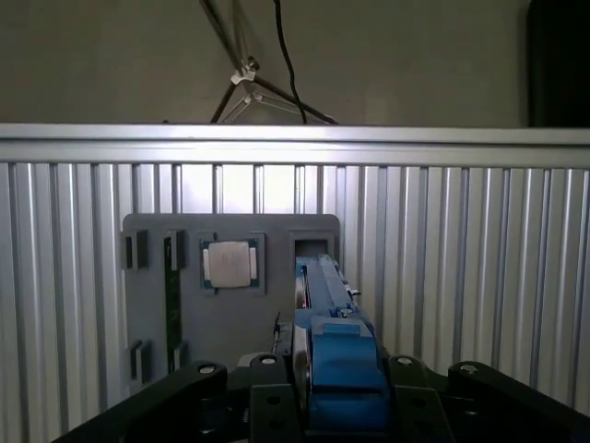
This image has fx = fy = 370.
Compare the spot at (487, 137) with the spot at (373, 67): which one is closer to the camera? spot at (487, 137)
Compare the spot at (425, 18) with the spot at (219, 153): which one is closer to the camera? spot at (219, 153)
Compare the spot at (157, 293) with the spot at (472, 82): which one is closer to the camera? spot at (157, 293)
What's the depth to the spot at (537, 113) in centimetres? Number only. 106.4
